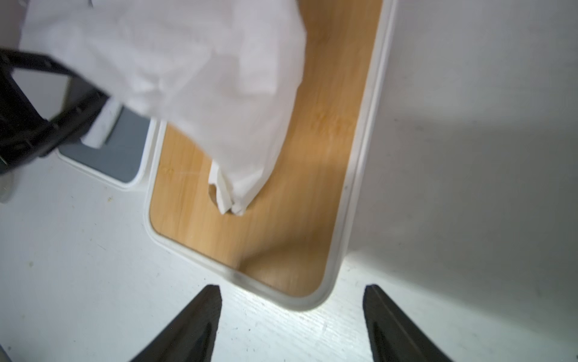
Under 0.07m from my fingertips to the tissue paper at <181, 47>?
no

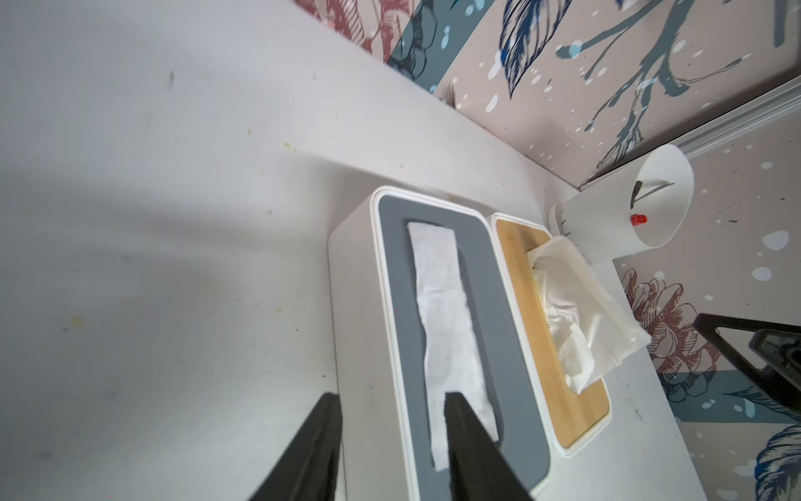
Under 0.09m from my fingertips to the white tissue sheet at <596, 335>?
no

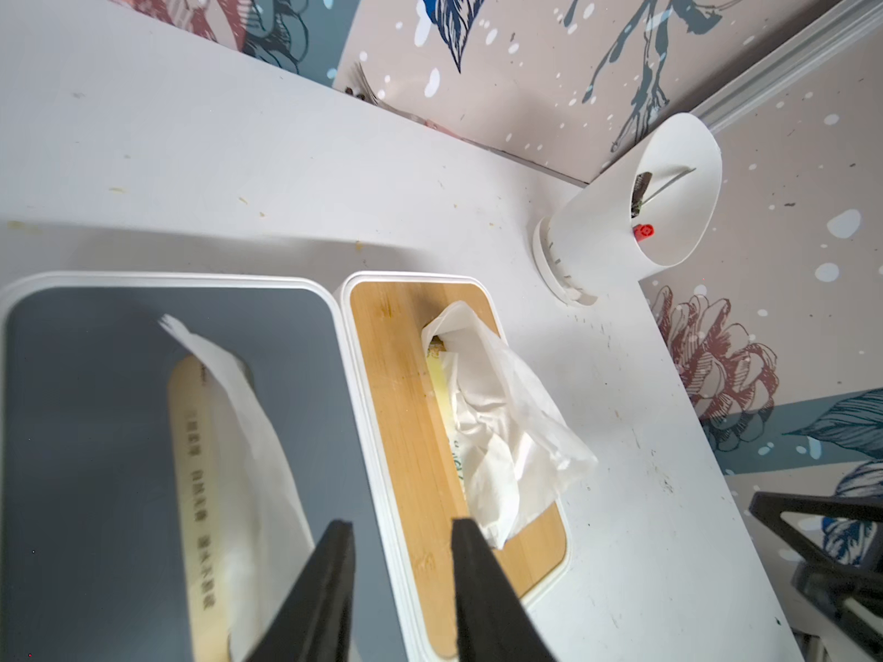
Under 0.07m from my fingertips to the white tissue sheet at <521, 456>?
no

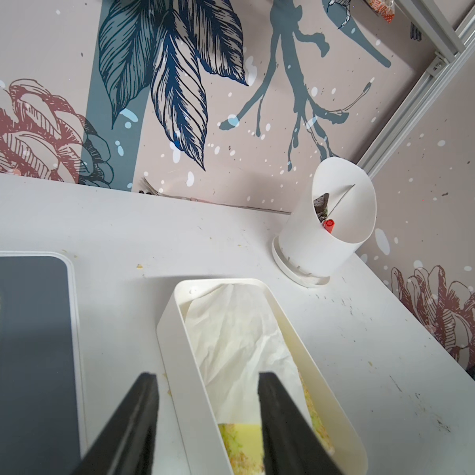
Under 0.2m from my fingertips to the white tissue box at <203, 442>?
yes

